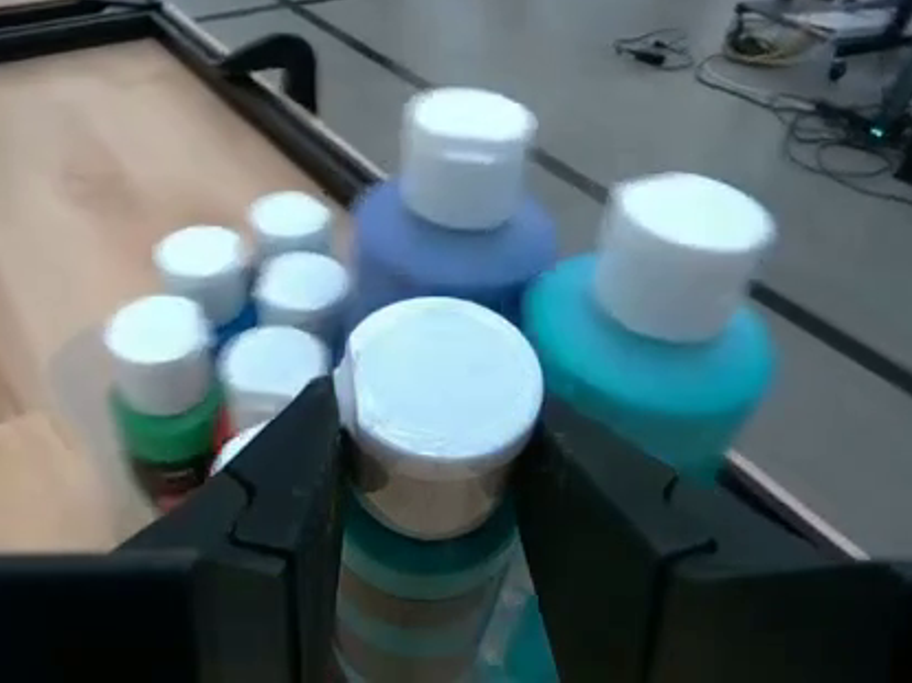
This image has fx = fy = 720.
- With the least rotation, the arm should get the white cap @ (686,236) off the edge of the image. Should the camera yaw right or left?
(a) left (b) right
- (a)
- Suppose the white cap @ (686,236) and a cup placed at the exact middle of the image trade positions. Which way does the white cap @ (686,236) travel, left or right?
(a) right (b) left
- (b)
